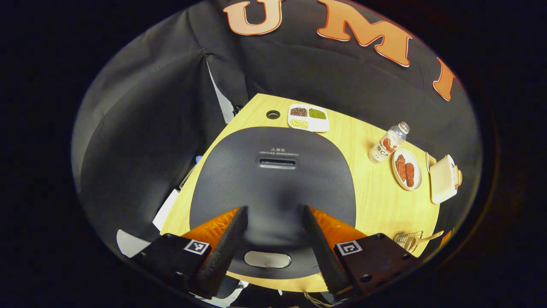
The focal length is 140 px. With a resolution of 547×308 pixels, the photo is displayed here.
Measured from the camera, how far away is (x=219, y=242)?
0.254ft

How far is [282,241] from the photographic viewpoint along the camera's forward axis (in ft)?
0.44

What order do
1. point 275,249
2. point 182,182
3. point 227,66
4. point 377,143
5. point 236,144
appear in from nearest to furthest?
point 275,249 → point 236,144 → point 377,143 → point 227,66 → point 182,182

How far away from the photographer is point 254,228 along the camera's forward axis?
14.5cm

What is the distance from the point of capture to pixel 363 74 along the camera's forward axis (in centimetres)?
33.8

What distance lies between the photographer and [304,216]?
0.15 meters

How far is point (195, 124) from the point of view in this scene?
2.580ft

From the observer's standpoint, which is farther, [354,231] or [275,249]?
[275,249]

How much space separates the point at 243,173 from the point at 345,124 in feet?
1.62

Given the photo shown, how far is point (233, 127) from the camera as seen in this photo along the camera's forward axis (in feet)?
1.64

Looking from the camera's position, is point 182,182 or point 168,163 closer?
point 168,163

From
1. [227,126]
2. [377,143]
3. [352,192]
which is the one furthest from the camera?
[227,126]

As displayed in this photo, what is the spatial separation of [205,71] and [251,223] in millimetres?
910

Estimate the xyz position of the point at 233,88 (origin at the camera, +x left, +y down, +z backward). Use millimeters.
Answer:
(265, -499, -779)

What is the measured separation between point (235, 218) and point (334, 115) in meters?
0.58

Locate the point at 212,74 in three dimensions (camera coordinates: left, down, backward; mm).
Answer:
(394, -583, -662)

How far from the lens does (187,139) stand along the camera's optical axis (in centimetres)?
77.2

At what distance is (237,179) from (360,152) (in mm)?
431

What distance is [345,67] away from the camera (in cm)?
36.0

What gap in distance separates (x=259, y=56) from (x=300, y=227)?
2.336ft

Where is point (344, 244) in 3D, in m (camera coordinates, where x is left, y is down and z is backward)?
(-0.049, 0.070, -0.066)

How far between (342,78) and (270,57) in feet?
1.07

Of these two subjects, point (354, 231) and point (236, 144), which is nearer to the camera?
point (354, 231)
